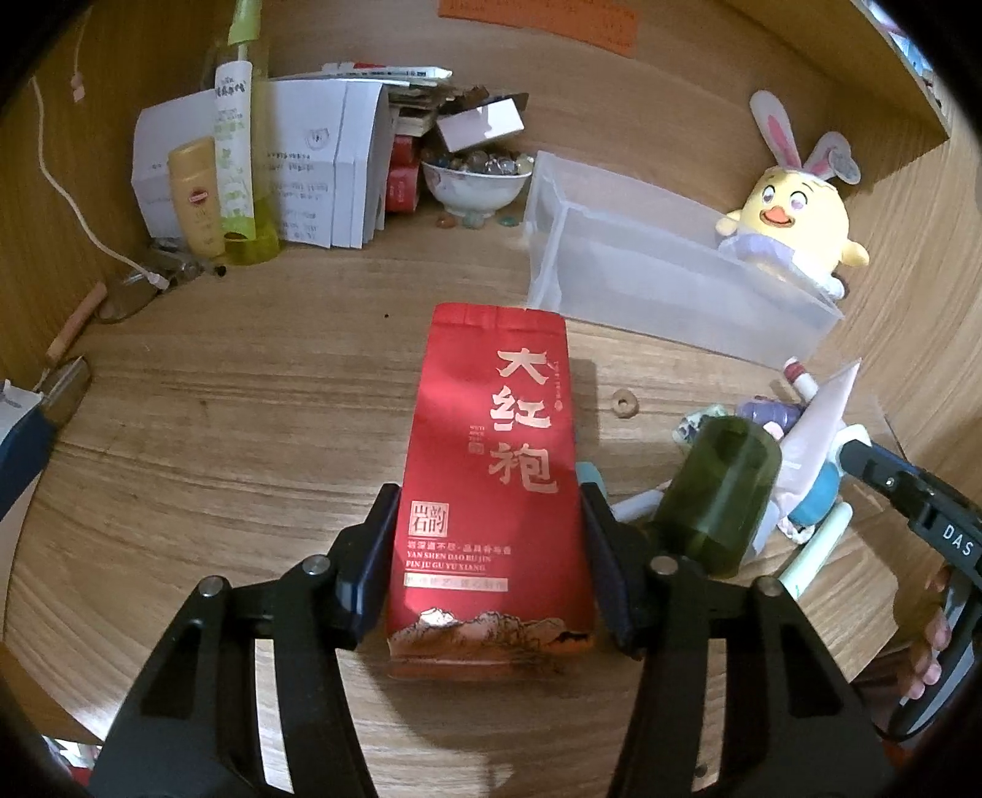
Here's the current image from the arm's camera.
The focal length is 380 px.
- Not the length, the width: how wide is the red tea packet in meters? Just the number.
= 0.052
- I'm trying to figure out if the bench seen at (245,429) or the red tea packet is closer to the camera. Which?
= red tea packet
